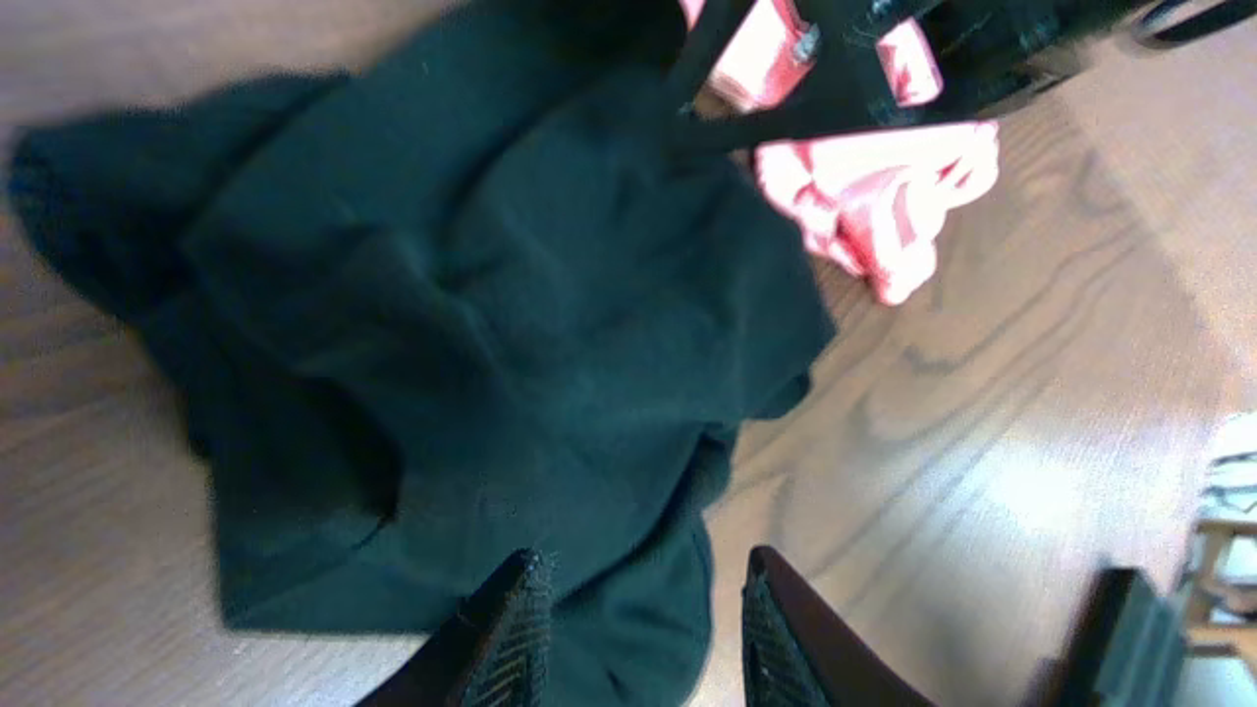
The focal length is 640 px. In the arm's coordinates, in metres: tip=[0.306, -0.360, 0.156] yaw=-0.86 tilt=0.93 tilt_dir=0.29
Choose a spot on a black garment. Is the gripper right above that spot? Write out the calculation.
Black garment: at (395, 352)
Going straight down, the gripper lands at: (424, 588)
Gap right in the image ~ -0.021 m
Gap up in the image ~ 0.076 m
Image right, in the arm's axes = (cos(yaw), sin(yaw)) = (cos(-0.86), sin(-0.86)) = (0.652, -0.758)
Image up, in the arm's axes = (-sin(yaw), cos(yaw)) = (0.758, 0.652)
Move = gap right * image right + gap up * image up = -0.021 * (0.652, -0.758) + 0.076 * (0.758, 0.652) = (0.044, 0.065) m
New position = tip + move = (0.306, -0.360) + (0.044, 0.065) = (0.350, -0.295) m
Distance to move = sqrt(0.044**2 + 0.065**2) = 0.078 m
Lined up (within 0.02 m)? 0.078 >= 0.02, so no
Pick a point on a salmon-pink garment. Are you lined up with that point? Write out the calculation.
Salmon-pink garment: at (867, 187)
Going straight down, the gripper lands at: (424, 588)
Gap right in the image ~ 0.216 m
Gap up in the image ~ 0.218 m
Image right, in the arm's axes = (cos(yaw), sin(yaw)) = (cos(-0.86), sin(-0.86)) = (0.652, -0.758)
Image up, in the arm's axes = (-sin(yaw), cos(yaw)) = (0.758, 0.652)
Move = gap right * image right + gap up * image up = 0.216 * (0.652, -0.758) + 0.218 * (0.758, 0.652) = (0.306, -0.022) m
New position = tip + move = (0.306, -0.360) + (0.306, -0.022) = (0.612, -0.382) m
Distance to move = sqrt(0.306**2 + (-0.022)**2) = 0.307 m
Lined up (within 0.02 m)? 0.307 >= 0.02, so no
